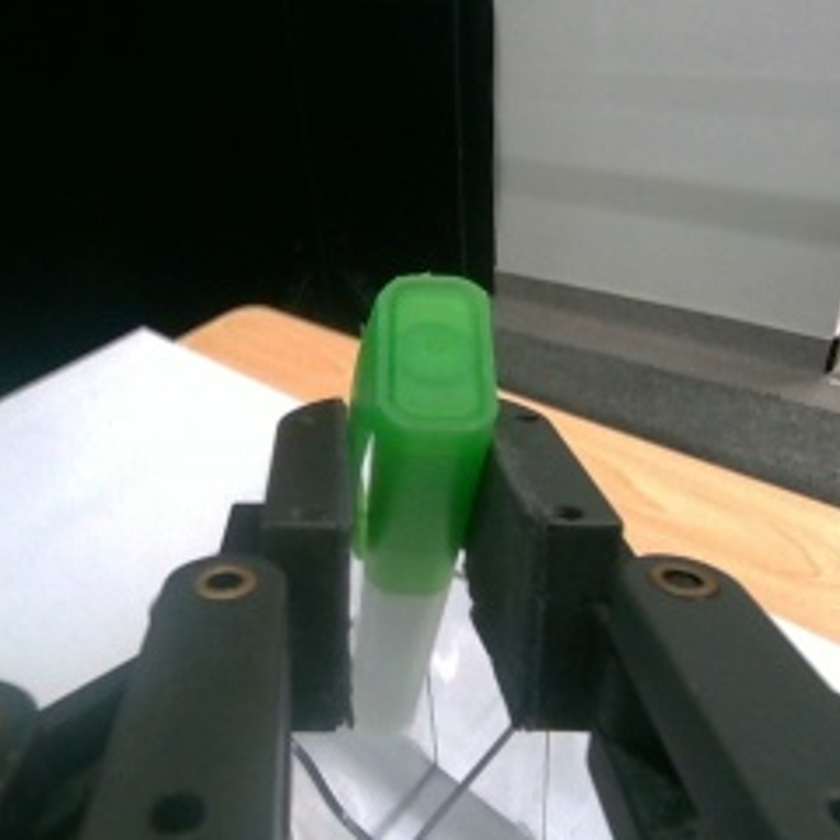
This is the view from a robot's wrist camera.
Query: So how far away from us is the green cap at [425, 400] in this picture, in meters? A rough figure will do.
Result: Estimated at 0.09 meters.
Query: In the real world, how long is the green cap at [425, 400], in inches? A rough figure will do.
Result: It's 2 inches long.
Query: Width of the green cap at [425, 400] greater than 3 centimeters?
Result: Nope.
